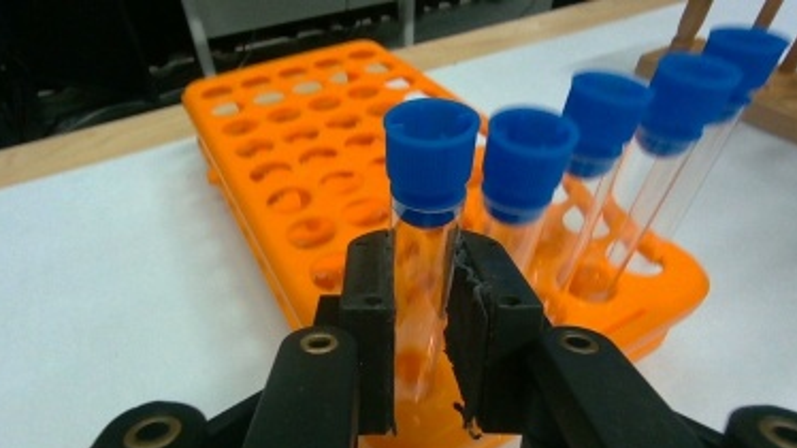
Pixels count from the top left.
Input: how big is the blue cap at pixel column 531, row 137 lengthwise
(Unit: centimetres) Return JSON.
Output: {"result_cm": 1.8}
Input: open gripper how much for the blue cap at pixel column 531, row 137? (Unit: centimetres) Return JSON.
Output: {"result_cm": 1.2}
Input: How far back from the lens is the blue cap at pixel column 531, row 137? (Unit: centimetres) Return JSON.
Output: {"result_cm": 7.2}
